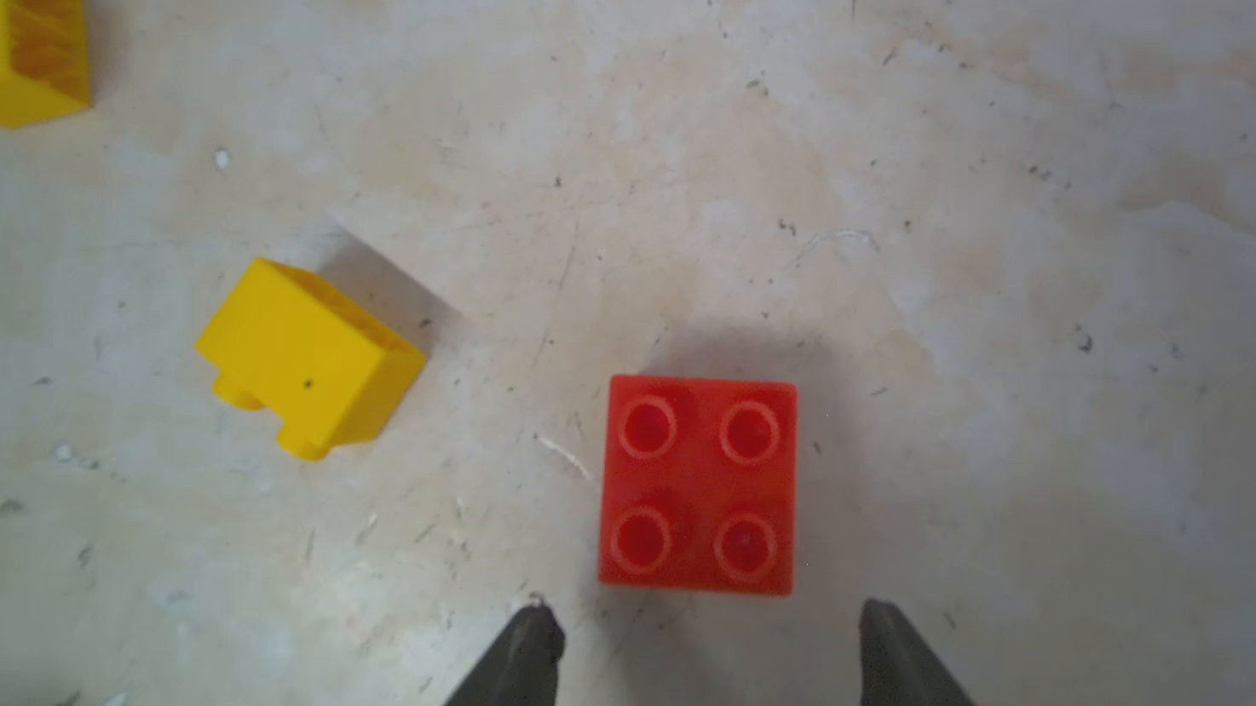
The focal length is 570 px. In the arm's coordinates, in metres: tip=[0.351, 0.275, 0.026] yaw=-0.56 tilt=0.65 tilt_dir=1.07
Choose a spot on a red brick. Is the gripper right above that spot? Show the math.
Red brick: at (700, 483)
Going straight down, the gripper lands at: (717, 594)
Offset right in the image ≈ -0.002 m
Offset up in the image ≈ 0.021 m
Image right, in the arm's axes = (cos(yaw), sin(yaw)) = (cos(-0.56), sin(-0.56)) = (0.847, -0.531)
Image up, in the arm's axes = (-sin(yaw), cos(yaw)) = (0.531, 0.847)
Move = offset right * image right + offset up * image up = -0.002 * (0.847, -0.531) + 0.021 * (0.531, 0.847) = (0.009, 0.019) m
Goal = tip + move = (0.351, 0.275) + (0.009, 0.019) = (0.360, 0.294) m
Distance to move = sqrt(0.009^2 + 0.019^2) = 0.021 m
Lined up (within 0.02 m)? 0.021 >= 0.02, so no
